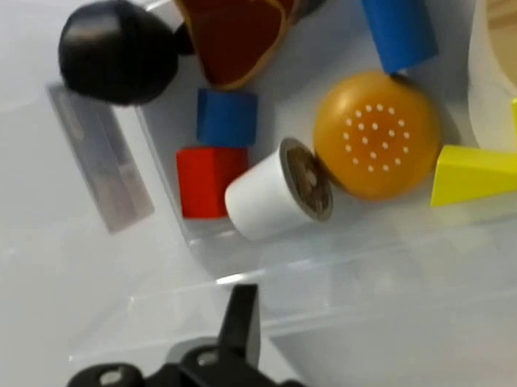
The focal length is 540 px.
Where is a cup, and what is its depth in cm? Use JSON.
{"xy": [267, 195], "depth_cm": 28.7}
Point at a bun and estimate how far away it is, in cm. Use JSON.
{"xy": [377, 136], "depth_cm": 27.5}
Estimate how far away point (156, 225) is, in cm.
36.5
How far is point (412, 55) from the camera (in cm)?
26.0
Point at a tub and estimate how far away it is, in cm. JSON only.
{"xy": [405, 264], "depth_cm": 32.6}
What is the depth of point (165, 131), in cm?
34.0
